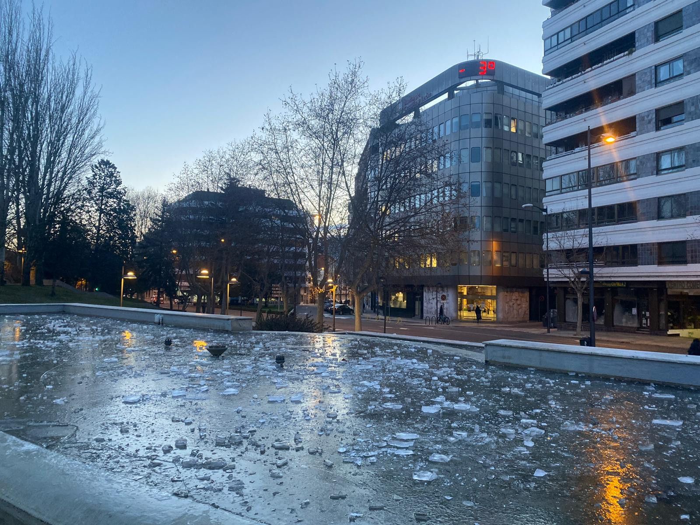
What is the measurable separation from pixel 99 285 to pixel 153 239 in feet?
29.6

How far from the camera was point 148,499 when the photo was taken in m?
4.08

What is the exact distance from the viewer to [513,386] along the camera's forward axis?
936 cm

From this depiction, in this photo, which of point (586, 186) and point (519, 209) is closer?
point (586, 186)

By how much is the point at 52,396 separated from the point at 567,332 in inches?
1491

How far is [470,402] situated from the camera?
7965mm

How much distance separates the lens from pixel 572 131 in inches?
1563

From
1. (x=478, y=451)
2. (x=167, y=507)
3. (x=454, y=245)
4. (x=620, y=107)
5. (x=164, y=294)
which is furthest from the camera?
(x=164, y=294)

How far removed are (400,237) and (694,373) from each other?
54.3ft

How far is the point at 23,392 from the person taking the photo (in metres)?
8.18

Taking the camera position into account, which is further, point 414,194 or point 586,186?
point 586,186

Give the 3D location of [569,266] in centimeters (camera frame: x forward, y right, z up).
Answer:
(3519, 1645, -28)

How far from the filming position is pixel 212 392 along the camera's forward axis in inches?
330

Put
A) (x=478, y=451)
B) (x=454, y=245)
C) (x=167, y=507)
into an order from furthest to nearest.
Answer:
(x=454, y=245) → (x=478, y=451) → (x=167, y=507)

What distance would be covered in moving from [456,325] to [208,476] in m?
43.8

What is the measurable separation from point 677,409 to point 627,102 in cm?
3414

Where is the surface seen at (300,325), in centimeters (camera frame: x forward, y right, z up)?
(2141, -226, -286)

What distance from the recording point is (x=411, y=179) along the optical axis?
23875 millimetres

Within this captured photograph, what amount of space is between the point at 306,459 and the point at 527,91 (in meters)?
62.8

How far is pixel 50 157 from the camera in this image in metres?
37.1

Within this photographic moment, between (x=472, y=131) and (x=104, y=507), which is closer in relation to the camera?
(x=104, y=507)

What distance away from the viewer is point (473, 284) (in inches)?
2055

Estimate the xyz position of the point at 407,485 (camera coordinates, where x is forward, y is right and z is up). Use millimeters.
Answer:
(4688, 575, -2226)
